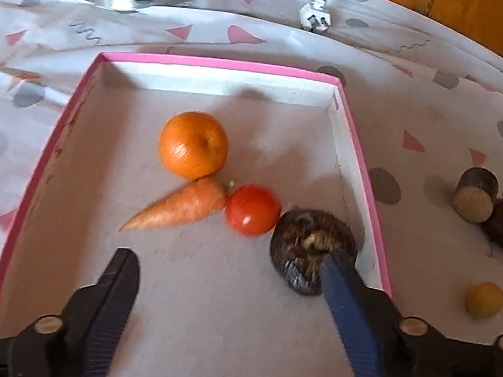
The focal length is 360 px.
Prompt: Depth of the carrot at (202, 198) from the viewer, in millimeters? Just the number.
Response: 187

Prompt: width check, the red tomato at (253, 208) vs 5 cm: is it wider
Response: no

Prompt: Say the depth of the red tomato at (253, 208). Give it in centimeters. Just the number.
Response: 18.3

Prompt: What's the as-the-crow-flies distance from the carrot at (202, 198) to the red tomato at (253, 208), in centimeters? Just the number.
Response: 2.8

